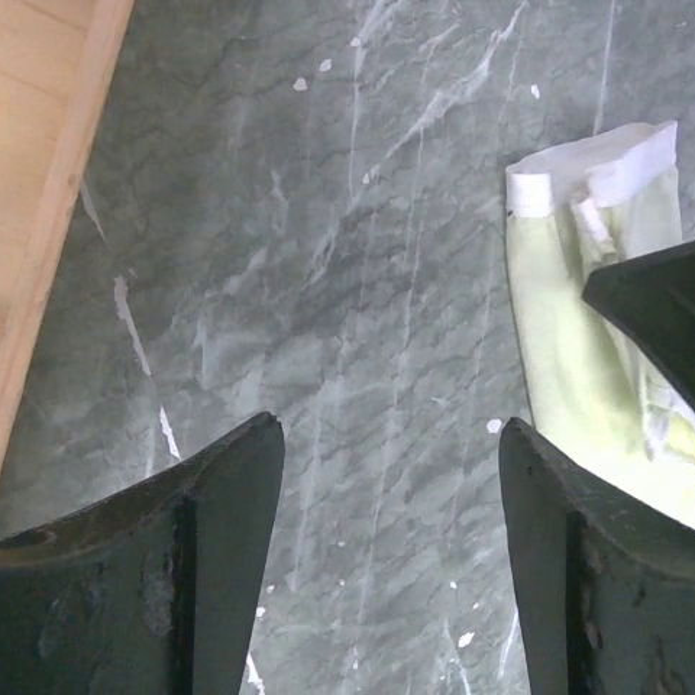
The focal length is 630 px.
Please report the distance between the lens and the cloth at pixel column 592, row 199. Measure in cm. Digits only. Answer: 24.0
My fingers vs the cloth at pixel column 592, row 199: how far apart, left to right (cm)? Digits only. Count right as positive. Answer: 7.4
